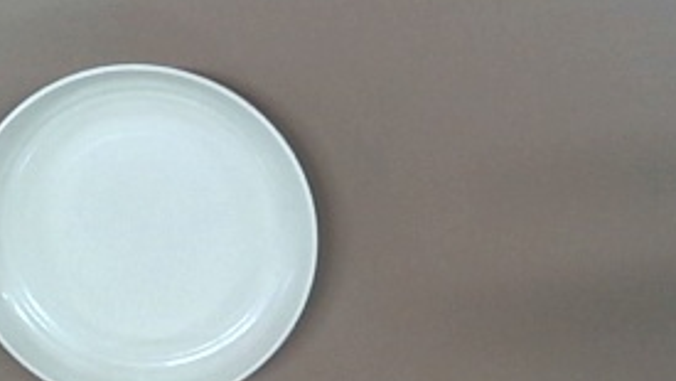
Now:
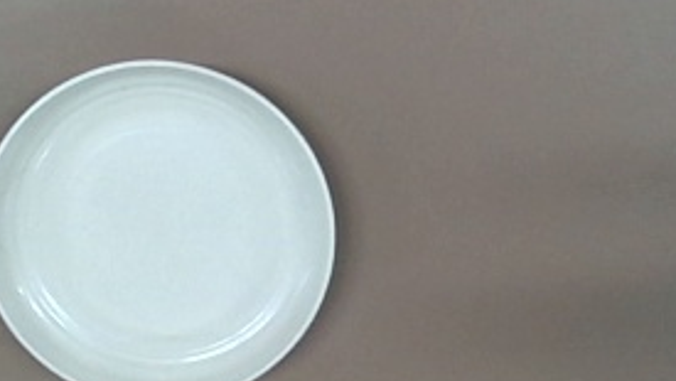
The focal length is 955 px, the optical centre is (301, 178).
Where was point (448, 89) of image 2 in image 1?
[429, 88]
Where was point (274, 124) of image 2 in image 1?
[254, 125]
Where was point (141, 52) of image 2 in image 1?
[121, 57]
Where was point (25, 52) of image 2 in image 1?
[5, 59]
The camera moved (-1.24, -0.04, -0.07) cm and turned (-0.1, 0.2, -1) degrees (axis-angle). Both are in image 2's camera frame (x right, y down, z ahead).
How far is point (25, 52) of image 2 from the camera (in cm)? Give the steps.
Match in image 1: (5, 59)
Lens distortion: small
Without the rotation = (5, 59) rotated by (0.1, -0.2, 1) degrees = (3, 52)
Disparity in x = 3 - 25 = -22 px
Pixels from centre = 3 - 301 = -298 px
Depth = (focal length × move right - pixels from centre × move ahead) / disparity = (955 × (-1.24) - (-298) × (-0.07)) / (-22) = (-1184.2 - 20.86) / (-22) = -1205.06 / (-22) = 54.8 cm
